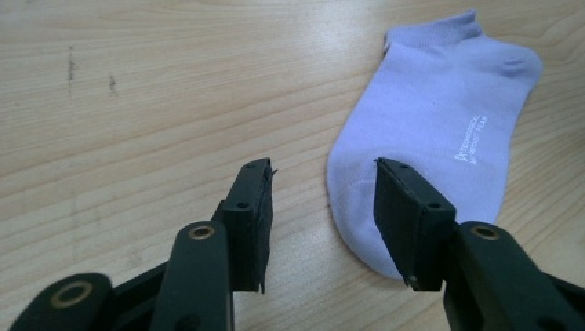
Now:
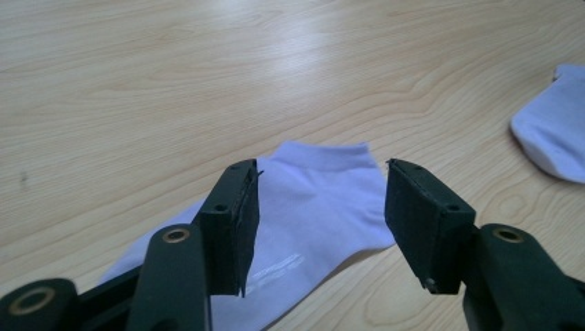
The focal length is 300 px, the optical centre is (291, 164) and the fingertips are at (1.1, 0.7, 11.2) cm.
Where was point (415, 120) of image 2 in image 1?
[553, 68]
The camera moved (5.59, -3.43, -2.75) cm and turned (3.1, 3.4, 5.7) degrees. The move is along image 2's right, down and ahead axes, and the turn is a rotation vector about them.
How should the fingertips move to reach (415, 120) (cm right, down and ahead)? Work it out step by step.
Same point in image 1: (553, 68)
Lens distortion: small
Corrected for the turn = (553, 68) rotated by (-3.1, -3.4, -5.7) degrees = (510, 67)
Disparity in x = 510 - 415 = 95 px
Pixels from centre = 510 - 291 = 219 px
Depth = (focal length * move right - pixels from centre * move ahead) / disparity = (300 * 5.59 - 219 * (-2.75)) / 95 = (1677 - (-602.25)) / 95 = 2279.25 / 95 = 24.0 cm
Right of the camera: about 10.1 cm
Down from the camera: about -3.6 cm
From the fingertips = (right, down, depth) - fingertips = (10.1, -3.6, 24.0) - (1.1, 0.7, 11.2) = (9.0, -4.3, 12.8) cm
Between the fingers? no
